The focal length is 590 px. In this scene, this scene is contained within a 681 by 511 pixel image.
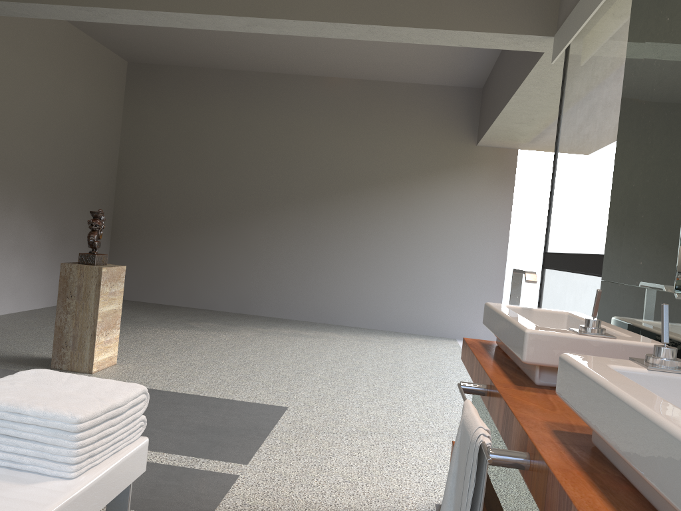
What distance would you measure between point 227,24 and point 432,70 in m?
3.31

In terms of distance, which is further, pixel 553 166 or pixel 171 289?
pixel 171 289

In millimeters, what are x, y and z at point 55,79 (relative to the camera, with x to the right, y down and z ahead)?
(-2913, -1738, 6029)

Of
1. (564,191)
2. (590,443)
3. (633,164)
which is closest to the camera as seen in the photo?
(590,443)

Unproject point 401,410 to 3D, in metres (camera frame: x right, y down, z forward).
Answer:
(0.38, 1.02, 3.72)

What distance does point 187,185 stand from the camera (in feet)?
24.3

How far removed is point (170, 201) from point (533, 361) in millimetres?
6552

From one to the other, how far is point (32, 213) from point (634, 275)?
571 centimetres

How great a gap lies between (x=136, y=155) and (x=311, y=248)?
2.53m

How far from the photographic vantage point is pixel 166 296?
7427mm

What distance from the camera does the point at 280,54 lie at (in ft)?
21.3

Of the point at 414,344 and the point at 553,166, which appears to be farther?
the point at 414,344

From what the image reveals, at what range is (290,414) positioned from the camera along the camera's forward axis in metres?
3.40

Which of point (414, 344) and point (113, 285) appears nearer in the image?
point (113, 285)

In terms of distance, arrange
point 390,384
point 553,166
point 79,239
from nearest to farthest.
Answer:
point 553,166 < point 390,384 < point 79,239

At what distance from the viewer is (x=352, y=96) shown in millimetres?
7166

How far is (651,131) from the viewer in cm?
180

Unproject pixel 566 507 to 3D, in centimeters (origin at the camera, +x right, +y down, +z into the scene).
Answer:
(32, 36, 82)

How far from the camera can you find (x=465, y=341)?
216cm

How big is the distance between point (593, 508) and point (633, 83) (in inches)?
66.5

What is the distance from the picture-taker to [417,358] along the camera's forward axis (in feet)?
18.1

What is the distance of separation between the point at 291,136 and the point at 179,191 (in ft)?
5.16

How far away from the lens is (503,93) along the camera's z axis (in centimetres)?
525
